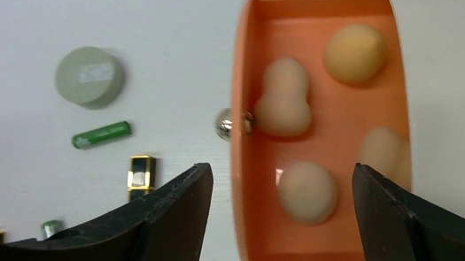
Someone faces the lens and wants the green tube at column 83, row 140. Starting from the silver knob, which way should they reach, their left or right? -> Right
A robot reported the silver knob as the more distant object compared with the green tube. Was that report accurate? -> No
To get the green tube out of the picture by the shortest sideways route, do I slide it right or left? -> Left
